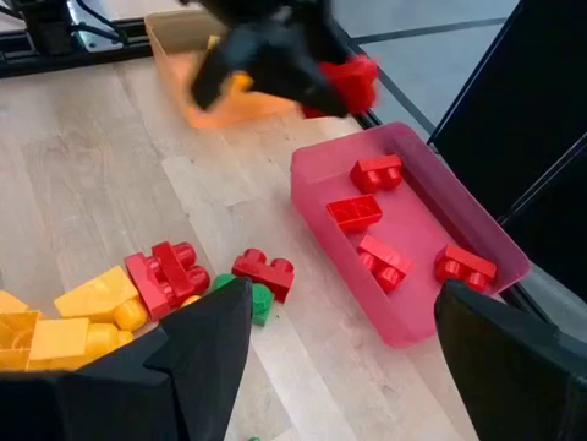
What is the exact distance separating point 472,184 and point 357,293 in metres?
1.459

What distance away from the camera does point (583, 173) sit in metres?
1.269

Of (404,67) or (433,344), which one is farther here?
(404,67)

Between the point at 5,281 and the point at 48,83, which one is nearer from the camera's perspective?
the point at 5,281

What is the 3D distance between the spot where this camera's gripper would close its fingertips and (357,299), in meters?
0.344

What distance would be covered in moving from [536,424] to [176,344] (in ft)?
0.202

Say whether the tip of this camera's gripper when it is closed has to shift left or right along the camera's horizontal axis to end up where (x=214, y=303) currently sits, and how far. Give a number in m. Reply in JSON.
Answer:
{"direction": "left", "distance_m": 0.032}

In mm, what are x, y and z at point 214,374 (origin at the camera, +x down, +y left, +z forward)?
(29, 15, 74)

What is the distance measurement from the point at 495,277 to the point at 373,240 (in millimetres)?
155

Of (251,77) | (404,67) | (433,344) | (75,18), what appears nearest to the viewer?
(251,77)

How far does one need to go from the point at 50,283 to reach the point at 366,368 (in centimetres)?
32.8

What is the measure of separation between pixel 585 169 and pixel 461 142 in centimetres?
51.3

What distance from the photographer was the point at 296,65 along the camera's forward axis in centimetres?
27.0

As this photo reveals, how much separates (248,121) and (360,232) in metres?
0.232

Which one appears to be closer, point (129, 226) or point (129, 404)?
point (129, 404)

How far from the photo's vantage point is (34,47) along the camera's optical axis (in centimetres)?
55.1

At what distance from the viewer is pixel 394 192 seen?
541 millimetres

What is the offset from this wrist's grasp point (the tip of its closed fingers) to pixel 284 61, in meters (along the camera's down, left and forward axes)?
(-0.126, 0.021, 0.160)

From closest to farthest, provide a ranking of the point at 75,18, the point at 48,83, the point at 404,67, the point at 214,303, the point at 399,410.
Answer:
the point at 214,303, the point at 399,410, the point at 48,83, the point at 75,18, the point at 404,67

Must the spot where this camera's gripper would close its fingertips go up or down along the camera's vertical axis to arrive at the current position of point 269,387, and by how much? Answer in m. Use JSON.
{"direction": "down", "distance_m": 0.140}

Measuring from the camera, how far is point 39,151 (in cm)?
49.0

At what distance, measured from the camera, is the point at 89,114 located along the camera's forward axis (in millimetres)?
536

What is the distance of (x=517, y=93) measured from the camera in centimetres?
140.0

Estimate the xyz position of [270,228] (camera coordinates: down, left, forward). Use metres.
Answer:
(0.010, 0.027, 0.480)

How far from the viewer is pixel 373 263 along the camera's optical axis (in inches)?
17.47

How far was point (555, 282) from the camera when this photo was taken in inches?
60.46

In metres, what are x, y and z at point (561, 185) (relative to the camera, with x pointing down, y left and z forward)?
(-0.122, -0.941, 1.337)
